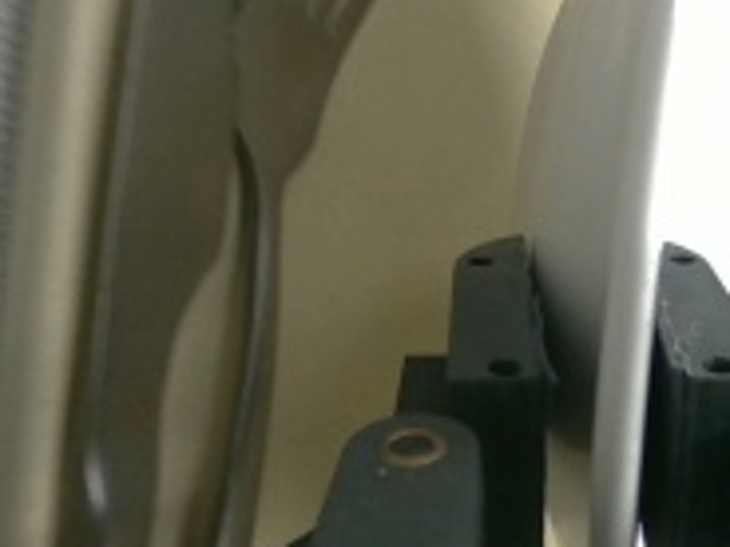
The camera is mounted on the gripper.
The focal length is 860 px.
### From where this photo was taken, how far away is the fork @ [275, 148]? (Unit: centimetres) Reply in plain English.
Approximately 13.6 centimetres.

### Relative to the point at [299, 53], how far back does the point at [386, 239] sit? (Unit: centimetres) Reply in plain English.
2.6 centimetres more distance.

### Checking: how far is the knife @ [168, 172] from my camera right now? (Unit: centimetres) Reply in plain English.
Approximately 11.5 centimetres.

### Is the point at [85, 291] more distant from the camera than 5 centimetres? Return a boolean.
true

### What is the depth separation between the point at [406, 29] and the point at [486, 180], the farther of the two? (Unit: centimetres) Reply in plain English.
It's 3.4 centimetres deeper.

